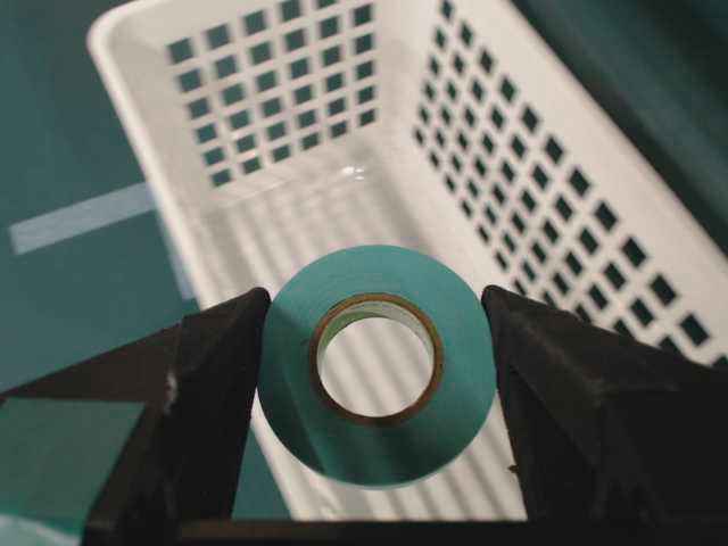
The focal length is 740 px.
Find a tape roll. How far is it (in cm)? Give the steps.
Position in the image: (395, 283)
Endpoints: (262, 366), (494, 366)
Span in pixels = 494 - 262 = 232 px
Real span ≈ 4.5 cm
Depth = focal length · real span / span in pixels = 740 · 4.5 / 232 = 14.4 cm
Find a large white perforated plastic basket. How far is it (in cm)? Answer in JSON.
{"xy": [302, 130], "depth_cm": 35.0}
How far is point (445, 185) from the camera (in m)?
0.356
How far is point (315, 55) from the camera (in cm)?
31.9
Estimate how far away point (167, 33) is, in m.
0.275
